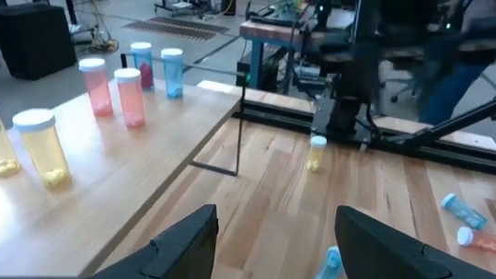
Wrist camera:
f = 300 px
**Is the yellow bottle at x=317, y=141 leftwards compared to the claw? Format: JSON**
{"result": false}

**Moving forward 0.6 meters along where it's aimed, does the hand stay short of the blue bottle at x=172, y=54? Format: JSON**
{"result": false}

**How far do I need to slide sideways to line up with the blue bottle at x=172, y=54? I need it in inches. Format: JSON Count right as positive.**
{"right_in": -4.5}

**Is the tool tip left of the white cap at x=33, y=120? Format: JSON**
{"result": false}

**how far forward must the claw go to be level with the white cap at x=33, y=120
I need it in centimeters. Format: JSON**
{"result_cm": 12.4}

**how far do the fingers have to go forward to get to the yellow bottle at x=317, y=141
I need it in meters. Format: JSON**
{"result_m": 0.408}

